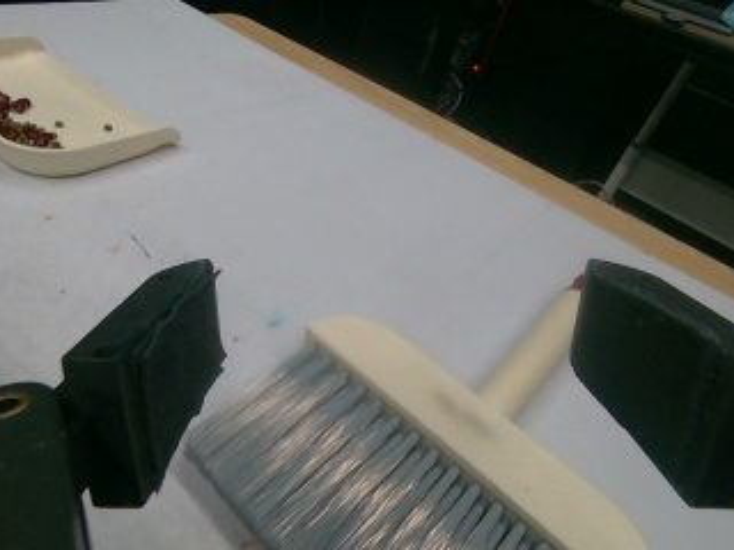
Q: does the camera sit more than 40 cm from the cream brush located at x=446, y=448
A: No.
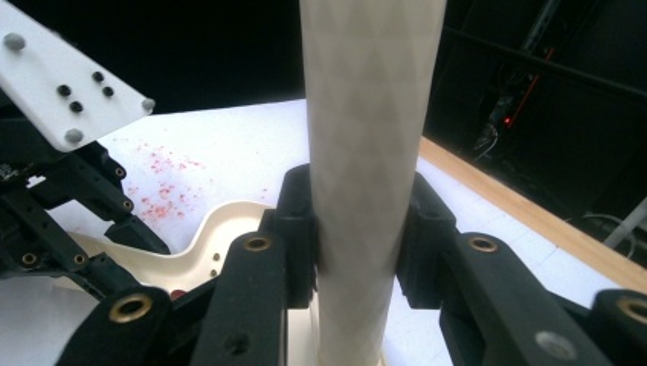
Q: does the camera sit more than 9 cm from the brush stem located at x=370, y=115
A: No.
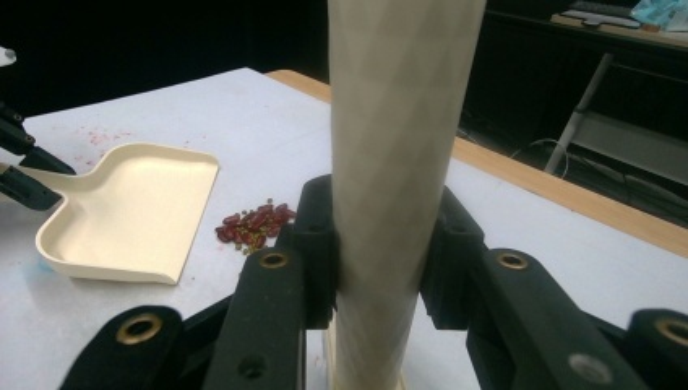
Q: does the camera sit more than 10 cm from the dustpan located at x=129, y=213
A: Yes.
